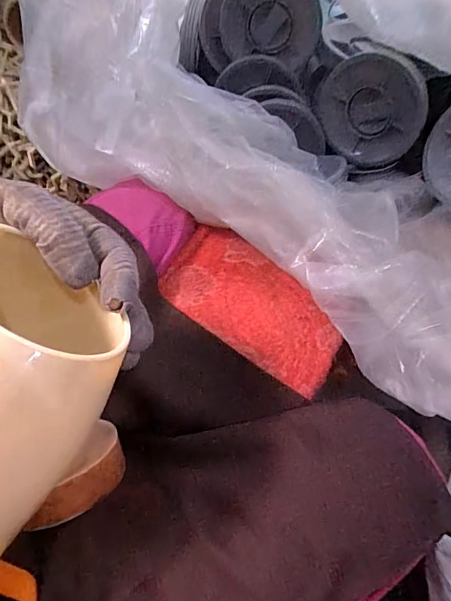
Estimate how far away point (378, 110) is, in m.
0.531
